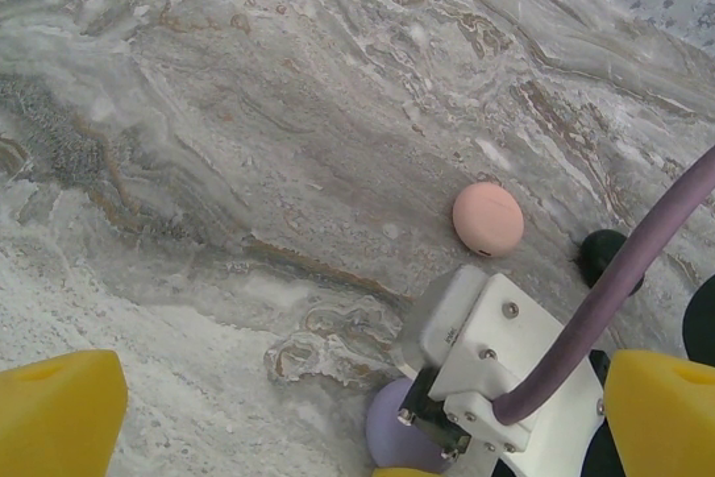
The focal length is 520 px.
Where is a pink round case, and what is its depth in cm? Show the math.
Position in the image: (487, 218)
Edges: (463, 190), (511, 249)
Size in pixels = √((511 − 463)² + (249 − 190)²) = 76 px
True size ≈ 4.8 cm
Depth = focal length × true size / size in pixels = 520 × 4.8 / 76 = 32.8 cm
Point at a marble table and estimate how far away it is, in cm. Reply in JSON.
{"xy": [194, 131], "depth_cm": 29.3}
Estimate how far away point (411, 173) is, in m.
0.342
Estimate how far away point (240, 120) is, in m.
0.308
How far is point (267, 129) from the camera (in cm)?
31.3
